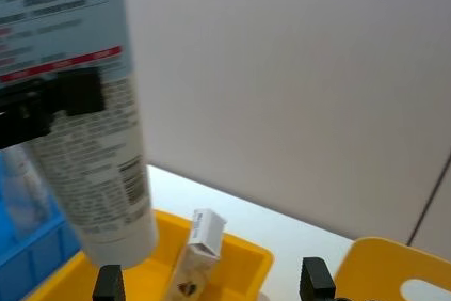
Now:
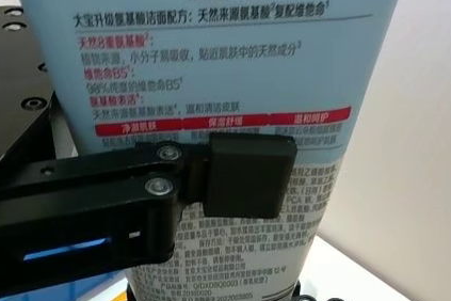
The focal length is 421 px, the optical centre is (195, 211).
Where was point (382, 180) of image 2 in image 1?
[268, 138]
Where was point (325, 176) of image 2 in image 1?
[124, 84]
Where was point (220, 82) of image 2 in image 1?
[57, 45]
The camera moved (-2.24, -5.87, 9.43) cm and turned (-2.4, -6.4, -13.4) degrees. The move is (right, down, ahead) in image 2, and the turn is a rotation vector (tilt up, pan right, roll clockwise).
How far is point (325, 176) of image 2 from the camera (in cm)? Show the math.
Match in image 1: (124, 84)
Lens distortion: small
Without the rotation = (124, 84) rotated by (2.4, 6.4, 13.4) degrees = (204, 58)
Parallax in x = 204 - 325 = -121 px
Pixels from centre = 204 - 195 = 9 px
Depth = (focal length * move right - pixels from centre * move ahead) / parallax = (421 * (-2.24) - 9 * 9.43) / (-121) = (-943.04 - 84.87) / (-121) = -1027.91 / (-121) = 8.5 cm
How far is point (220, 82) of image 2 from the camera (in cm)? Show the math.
Match in image 1: (57, 45)
Lens distortion: small
Without the rotation = (57, 45) rotated by (2.4, 6.4, 13.4) degrees = (148, 7)
Parallax in y = 7 - 82 = -75 px
Pixels from centre = 7 - 211 = -204 px
Depth = (focal length * move down - pixels from centre * move ahead) / parallax = (421 * (-5.87) - (-204) * 9.43) / (-75) = (-2471.27 - (-1923.72)) / (-75) = -547.55 / (-75) = 7.3 cm
